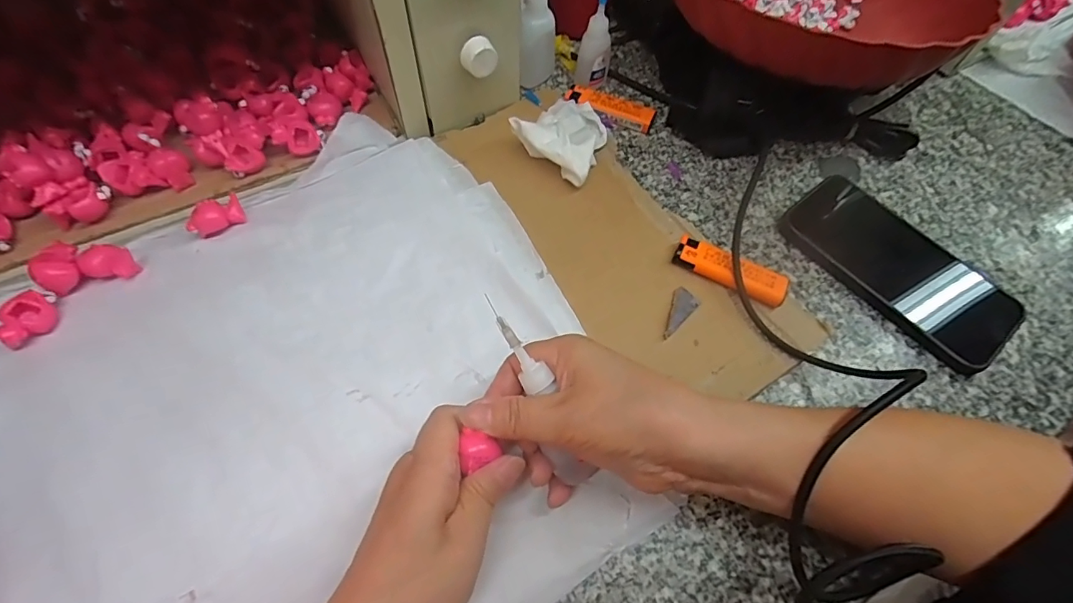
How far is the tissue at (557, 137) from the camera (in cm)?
39.8
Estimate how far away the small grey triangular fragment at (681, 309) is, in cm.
33.3
